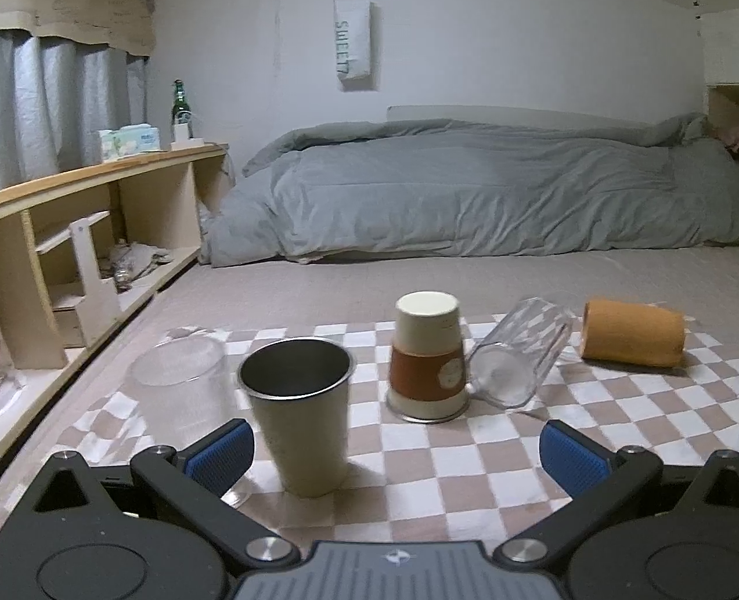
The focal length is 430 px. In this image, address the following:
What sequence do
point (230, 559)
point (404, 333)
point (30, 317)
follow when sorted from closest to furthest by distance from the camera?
point (230, 559)
point (404, 333)
point (30, 317)

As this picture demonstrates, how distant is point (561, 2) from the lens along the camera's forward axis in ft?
4.030

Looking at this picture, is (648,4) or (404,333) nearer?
(404,333)

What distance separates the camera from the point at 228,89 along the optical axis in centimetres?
135.3

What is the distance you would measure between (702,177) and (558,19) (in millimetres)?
790

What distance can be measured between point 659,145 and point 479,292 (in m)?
1.170

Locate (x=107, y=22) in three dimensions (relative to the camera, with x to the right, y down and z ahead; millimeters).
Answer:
(-833, -875, 960)

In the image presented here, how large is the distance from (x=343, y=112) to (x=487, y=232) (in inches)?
26.74

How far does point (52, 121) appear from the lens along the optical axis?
2.772 feet

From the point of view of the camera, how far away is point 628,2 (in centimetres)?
120.0

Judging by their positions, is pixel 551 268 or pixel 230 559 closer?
pixel 230 559

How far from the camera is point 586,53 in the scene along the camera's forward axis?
1301mm

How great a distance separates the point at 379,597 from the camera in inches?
1.93

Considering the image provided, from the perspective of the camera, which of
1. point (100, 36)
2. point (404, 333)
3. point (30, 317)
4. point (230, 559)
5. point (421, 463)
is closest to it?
point (230, 559)

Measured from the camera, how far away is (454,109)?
1.395 m

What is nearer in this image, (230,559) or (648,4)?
(230,559)

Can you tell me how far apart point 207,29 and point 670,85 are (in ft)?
5.976

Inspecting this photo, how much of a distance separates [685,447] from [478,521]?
0.215 meters

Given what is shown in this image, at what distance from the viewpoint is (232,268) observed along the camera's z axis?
1.080 m

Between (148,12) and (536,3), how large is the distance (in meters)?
1.431

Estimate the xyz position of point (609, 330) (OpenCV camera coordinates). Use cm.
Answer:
(26.3, 3.1, 42.4)

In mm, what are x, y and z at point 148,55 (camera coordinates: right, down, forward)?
(-830, -911, 1272)

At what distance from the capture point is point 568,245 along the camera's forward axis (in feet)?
3.669
